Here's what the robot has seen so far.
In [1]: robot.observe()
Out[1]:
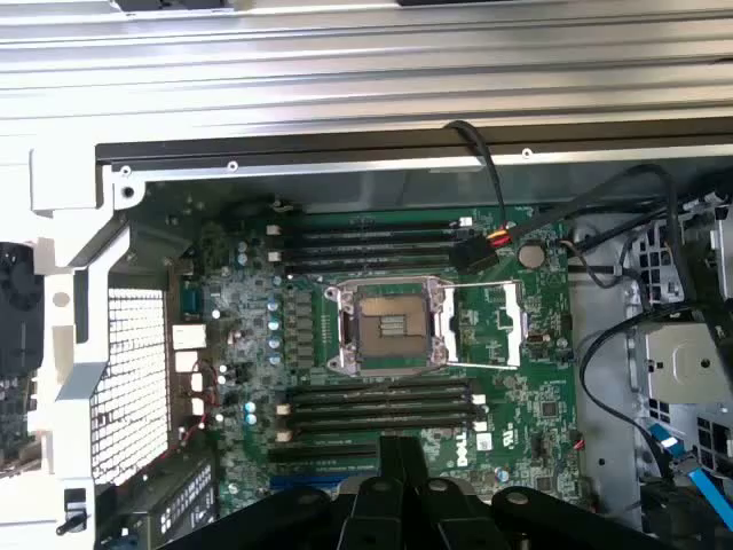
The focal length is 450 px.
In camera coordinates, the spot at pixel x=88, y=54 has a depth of 0.387 meters.
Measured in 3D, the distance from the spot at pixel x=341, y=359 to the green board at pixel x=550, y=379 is 0.166 meters.
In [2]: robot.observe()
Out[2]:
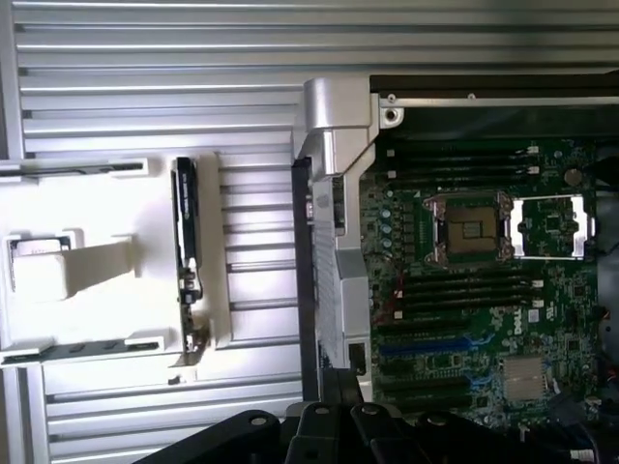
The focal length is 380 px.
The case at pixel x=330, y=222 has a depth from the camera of 0.247 meters.
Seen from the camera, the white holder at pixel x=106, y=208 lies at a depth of 0.363 meters.
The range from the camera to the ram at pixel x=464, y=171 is 0.386 meters.
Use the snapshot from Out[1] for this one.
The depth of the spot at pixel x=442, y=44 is 0.386 meters.
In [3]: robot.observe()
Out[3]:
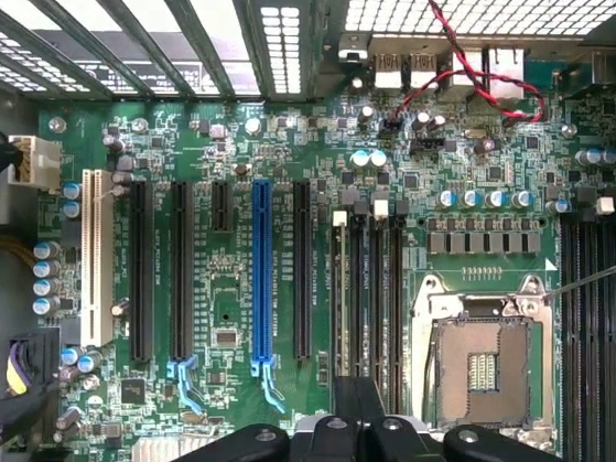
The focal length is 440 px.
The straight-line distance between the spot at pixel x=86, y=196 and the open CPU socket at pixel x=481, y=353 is 0.216 meters.
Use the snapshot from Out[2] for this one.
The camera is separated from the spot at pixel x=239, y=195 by 0.386 meters.
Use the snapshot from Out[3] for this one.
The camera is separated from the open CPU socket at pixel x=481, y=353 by 0.228 meters.
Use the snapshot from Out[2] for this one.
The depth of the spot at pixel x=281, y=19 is 0.383 meters.
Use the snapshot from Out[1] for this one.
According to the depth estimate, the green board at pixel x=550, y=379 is 0.357 meters from the camera.
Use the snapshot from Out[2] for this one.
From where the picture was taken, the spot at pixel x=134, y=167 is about 0.346 meters away.
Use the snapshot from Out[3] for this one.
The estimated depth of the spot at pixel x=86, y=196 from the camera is 0.213 meters.
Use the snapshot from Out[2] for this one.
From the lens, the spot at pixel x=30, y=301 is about 0.226 meters away.
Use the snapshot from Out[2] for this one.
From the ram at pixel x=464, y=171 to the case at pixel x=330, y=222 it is 0.209 meters.
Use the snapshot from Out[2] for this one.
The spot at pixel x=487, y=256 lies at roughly 0.393 meters from the camera.
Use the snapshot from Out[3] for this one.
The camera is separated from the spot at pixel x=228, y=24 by 0.152 meters.
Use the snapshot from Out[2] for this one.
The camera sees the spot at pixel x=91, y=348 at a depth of 0.358 meters.
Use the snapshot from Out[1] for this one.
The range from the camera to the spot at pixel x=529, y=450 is 0.355 meters.
